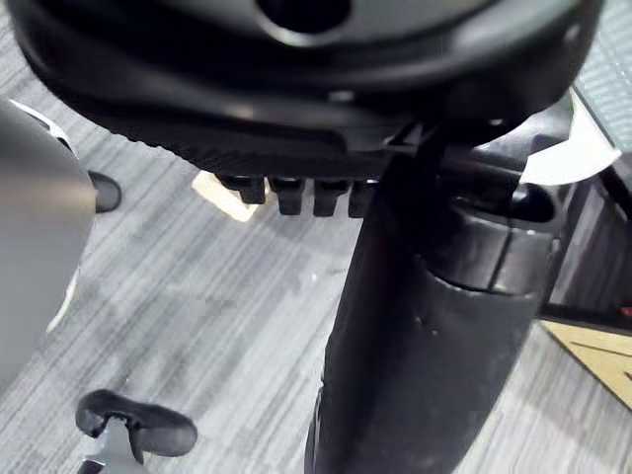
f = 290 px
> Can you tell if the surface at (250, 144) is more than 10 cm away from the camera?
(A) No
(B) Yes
(A)
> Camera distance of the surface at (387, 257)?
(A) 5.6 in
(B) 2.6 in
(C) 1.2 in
(B)
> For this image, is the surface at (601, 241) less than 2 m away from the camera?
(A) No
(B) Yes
(B)
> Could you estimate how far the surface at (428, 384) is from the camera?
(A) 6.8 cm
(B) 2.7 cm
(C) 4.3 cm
(A)
